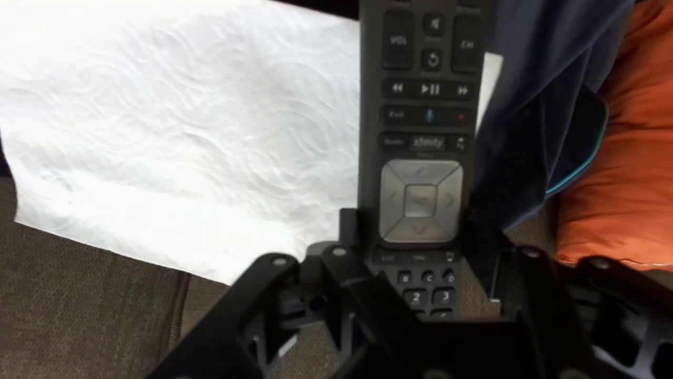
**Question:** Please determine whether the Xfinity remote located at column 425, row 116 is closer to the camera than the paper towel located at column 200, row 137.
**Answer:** yes

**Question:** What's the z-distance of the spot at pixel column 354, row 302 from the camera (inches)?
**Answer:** 3.7 in

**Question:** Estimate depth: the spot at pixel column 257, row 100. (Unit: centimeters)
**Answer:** 20.8 cm

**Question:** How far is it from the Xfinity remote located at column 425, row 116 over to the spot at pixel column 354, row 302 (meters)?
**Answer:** 0.080 m

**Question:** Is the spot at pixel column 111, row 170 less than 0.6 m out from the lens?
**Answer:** yes

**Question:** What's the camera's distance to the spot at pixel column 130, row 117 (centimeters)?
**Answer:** 22.3 cm

